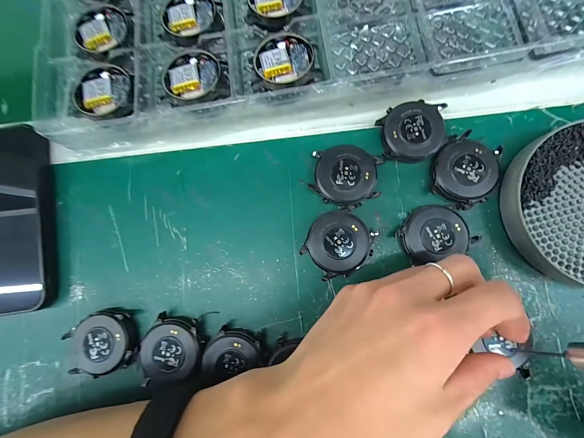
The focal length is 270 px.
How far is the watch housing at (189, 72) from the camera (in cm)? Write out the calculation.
Opposite edges: (164, 76), (220, 75)
Actual size ≈ 4.3 cm
Size in pixels = √((220 - 164)² + (76 - 75)²) = 56 px
Distance from the camera = focal length · actual size / size in pixels = 270 · 4.3 / 56 = 20.7 cm
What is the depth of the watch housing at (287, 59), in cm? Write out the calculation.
Opposite edges: (253, 58), (314, 58)
Actual size ≈ 4.6 cm
Size in pixels = 314 - 253 = 61 px
Distance from the camera = focal length · actual size / size in pixels = 270 · 4.6 / 61 = 20.4 cm
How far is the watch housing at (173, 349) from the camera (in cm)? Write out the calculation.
Opposite edges: (165, 311), (165, 384)
Actual size ≈ 5.3 cm
Size in pixels = 384 - 311 = 73 px
Distance from the camera = focal length · actual size / size in pixels = 270 · 5.3 / 73 = 19.6 cm
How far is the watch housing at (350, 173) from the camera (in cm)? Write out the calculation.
Opposite edges: (308, 184), (376, 183)
Actual size ≈ 5.1 cm
Size in pixels = √((376 - 308)² + (184 - 183)²) = 68 px
Distance from the camera = focal length · actual size / size in pixels = 270 · 5.1 / 68 = 20.2 cm
